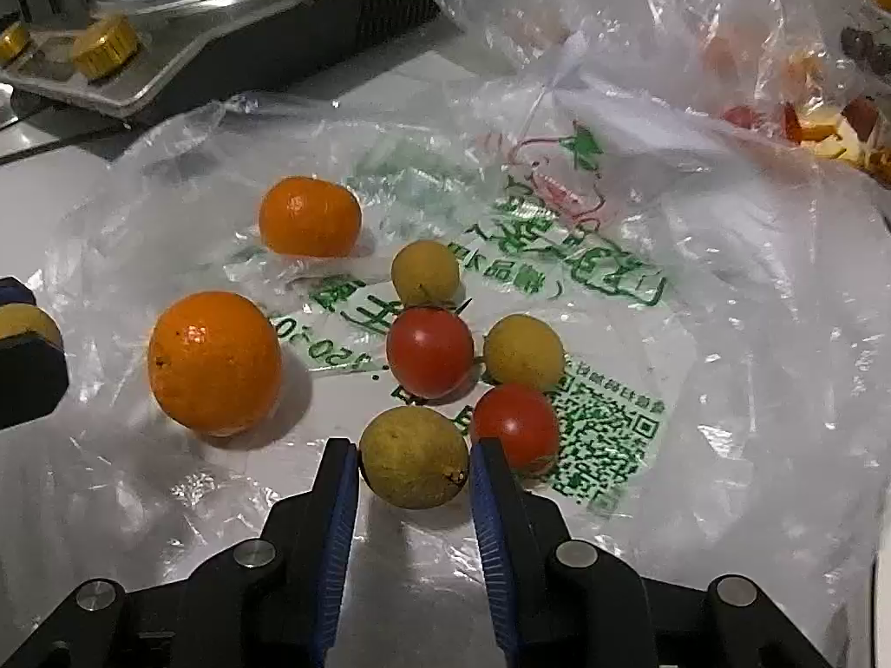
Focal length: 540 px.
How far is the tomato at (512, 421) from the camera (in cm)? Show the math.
Actual span ≈ 2.7 cm
Edge pixels: (480, 399), (557, 453)
Span in pixels = sqrt((557 - 480)^2 + (453 - 399)^2) = 94 px
Depth = focal length * actual span / span in pixels = 540 * 2.7 / 94 = 15.5 cm
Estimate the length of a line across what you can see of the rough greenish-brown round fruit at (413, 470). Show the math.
Actual span ≈ 2.4 cm
Edge pixels: (413, 406), (413, 508)
Span in pixels = 508 - 406 = 102 px
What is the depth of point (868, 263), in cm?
13.2
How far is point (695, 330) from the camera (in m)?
0.187
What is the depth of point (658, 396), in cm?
17.0
